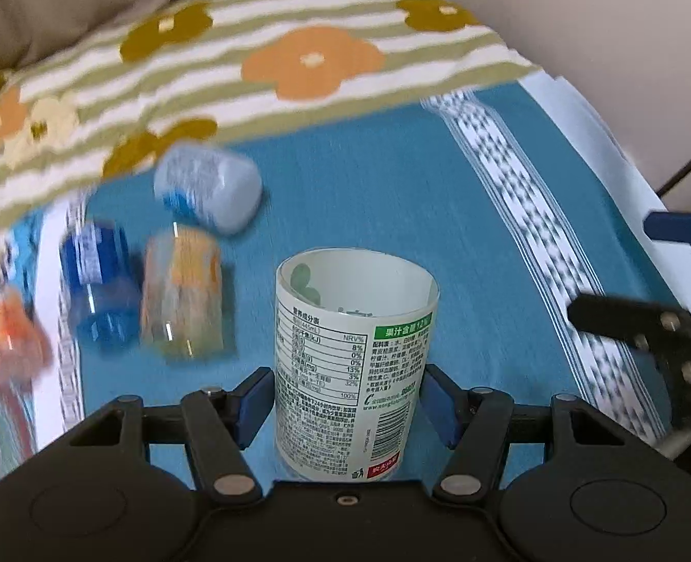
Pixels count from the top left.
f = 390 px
the yellow cup @ (183,295) depth value: 22.9 centimeters
range the yellow cup @ (183,295) to the pale blue cup @ (209,190): 8.4 centimeters
proximity winner the cut-bottle cup @ (353,368) vs the blue cloth @ (407,198): the cut-bottle cup
